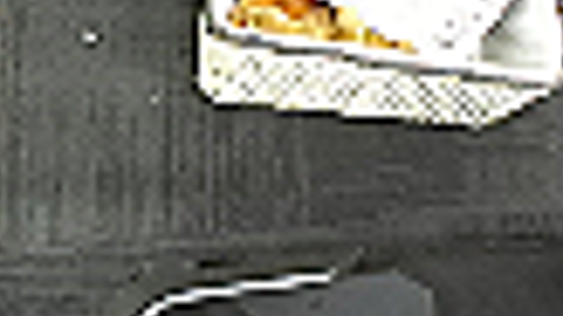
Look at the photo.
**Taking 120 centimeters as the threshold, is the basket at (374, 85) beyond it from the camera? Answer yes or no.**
no

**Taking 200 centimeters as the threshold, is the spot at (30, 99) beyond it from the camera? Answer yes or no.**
no

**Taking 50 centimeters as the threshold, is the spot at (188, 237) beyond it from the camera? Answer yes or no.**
yes

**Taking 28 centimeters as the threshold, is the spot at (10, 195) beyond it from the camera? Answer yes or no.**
yes

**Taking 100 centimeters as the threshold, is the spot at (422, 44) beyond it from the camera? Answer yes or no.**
no

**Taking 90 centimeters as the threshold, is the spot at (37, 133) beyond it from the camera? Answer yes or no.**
no

